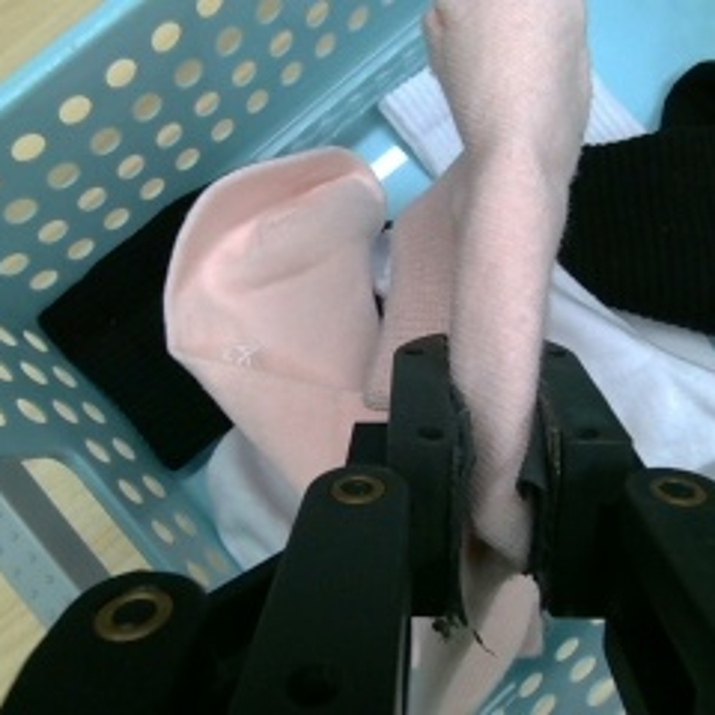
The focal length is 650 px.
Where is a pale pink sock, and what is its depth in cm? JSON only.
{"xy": [272, 320], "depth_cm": 18.2}
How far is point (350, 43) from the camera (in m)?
0.225
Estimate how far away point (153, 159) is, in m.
0.199
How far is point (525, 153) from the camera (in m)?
0.088
